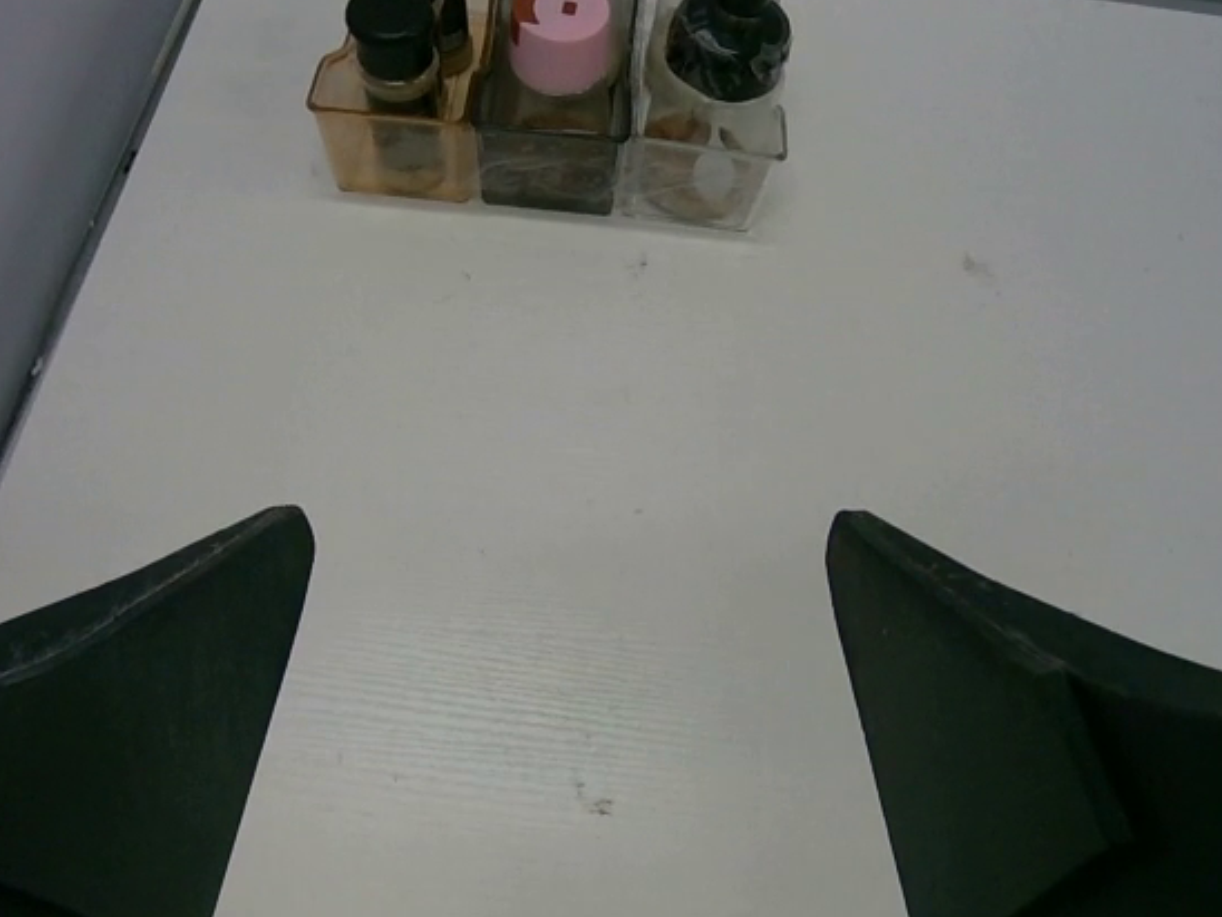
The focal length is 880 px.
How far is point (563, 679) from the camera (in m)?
0.374
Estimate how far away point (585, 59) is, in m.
0.406
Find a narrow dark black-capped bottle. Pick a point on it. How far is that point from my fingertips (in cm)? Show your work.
Where the fingertips would meet: pixel (568, 524), depth ≈ 14.9 cm
Narrow dark black-capped bottle: pixel (391, 18), depth ≈ 39.5 cm
Forward = object depth − fingertip depth = 39.5 − 14.9 = 24.6 cm
Right of the fingertips ≈ -9.0 cm
Down from the fingertips ≈ -20.2 cm
Distance = √(forward² + right² + down²) = √(24.6² + (-9.0)² + (-20.2)²) = 33.1 cm
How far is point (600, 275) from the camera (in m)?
0.470
